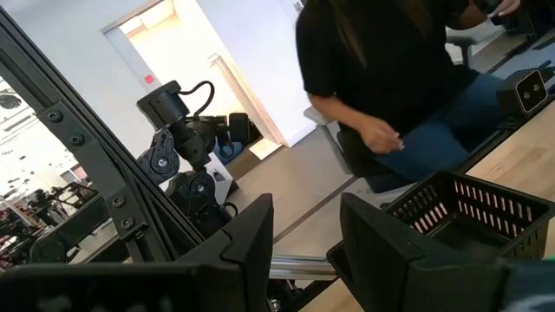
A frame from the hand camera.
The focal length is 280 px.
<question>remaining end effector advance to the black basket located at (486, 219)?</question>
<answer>0.130 m from the fingertips.</answer>
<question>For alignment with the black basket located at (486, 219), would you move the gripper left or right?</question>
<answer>Confirmed: right.</answer>
